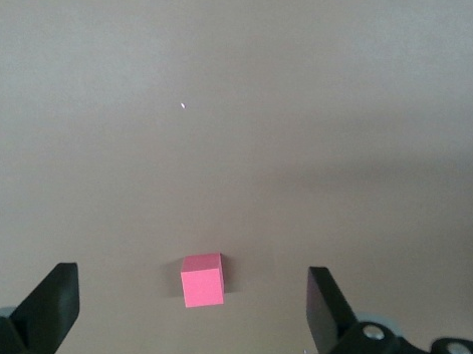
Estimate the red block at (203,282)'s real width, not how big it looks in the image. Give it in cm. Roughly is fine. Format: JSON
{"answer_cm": 6}

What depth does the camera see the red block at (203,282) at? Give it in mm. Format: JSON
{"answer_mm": 611}

